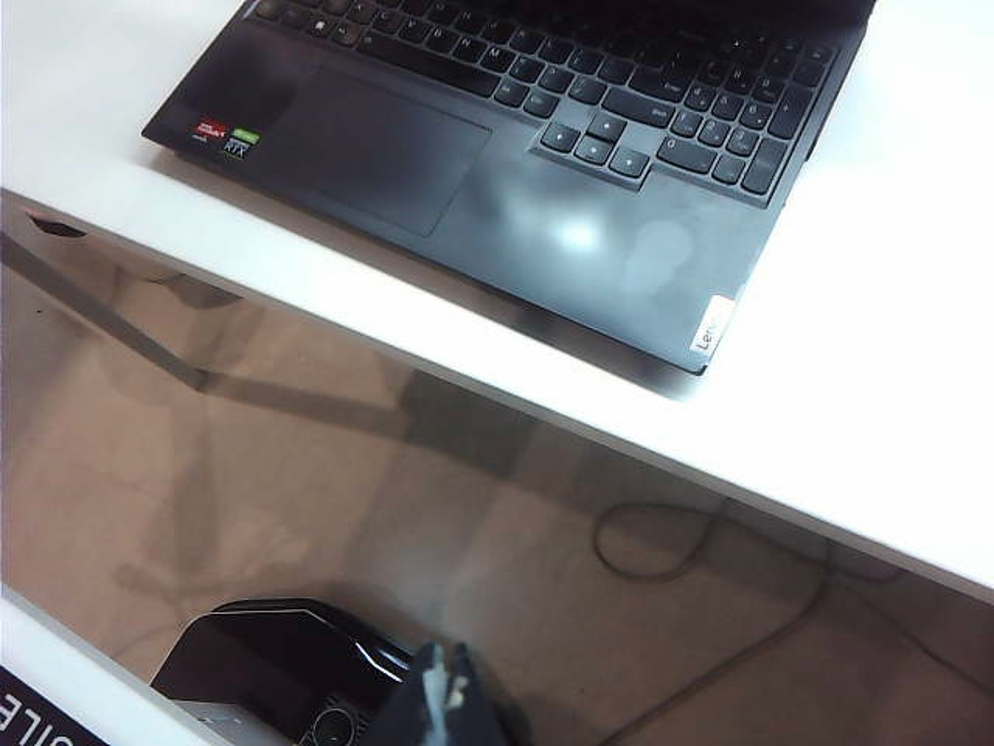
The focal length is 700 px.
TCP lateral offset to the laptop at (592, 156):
4.9 centimeters to the right.
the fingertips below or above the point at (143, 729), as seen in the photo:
Above.
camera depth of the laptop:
38.5 centimeters.
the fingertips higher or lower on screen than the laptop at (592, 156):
Lower.
